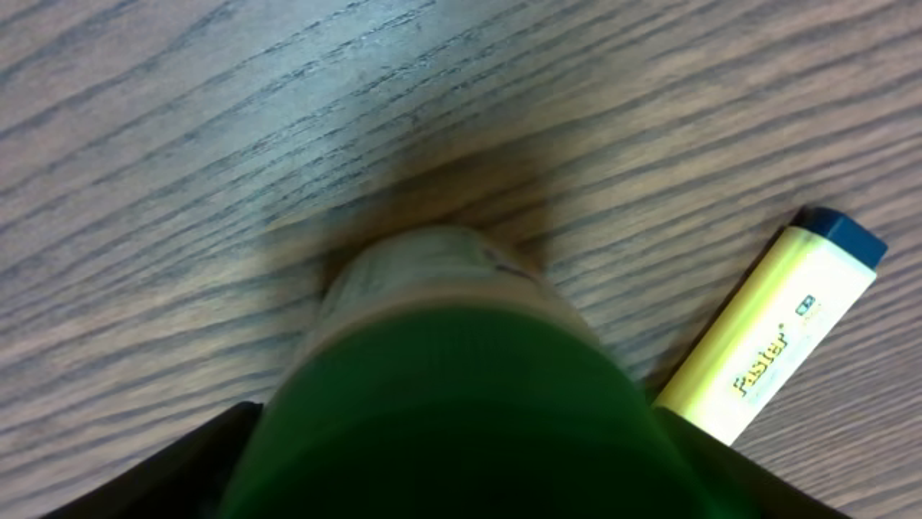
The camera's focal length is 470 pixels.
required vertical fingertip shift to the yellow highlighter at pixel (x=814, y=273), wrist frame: 0.6 inches up
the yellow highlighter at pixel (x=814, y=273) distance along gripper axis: 1.5 inches
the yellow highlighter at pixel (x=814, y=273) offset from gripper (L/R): 3.7 inches right
